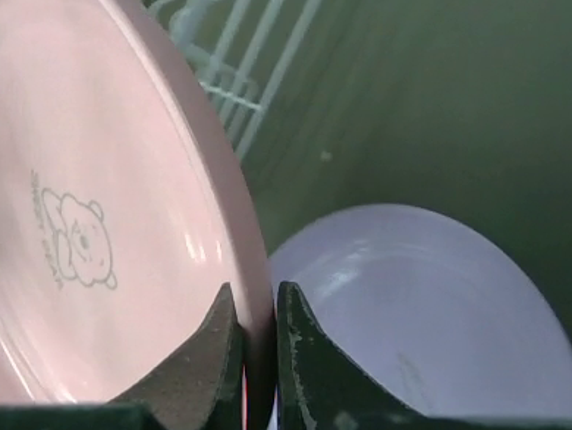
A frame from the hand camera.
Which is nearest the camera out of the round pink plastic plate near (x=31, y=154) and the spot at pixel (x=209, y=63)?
Of the round pink plastic plate near (x=31, y=154) and the spot at pixel (x=209, y=63), the one in front from the camera's view is the round pink plastic plate near (x=31, y=154).
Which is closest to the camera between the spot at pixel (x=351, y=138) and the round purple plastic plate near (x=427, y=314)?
Of the spot at pixel (x=351, y=138) and the round purple plastic plate near (x=427, y=314), nearest the camera position is the round purple plastic plate near (x=427, y=314).
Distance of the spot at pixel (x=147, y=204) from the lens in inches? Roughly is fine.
The spot at pixel (x=147, y=204) is at a depth of 7 inches.
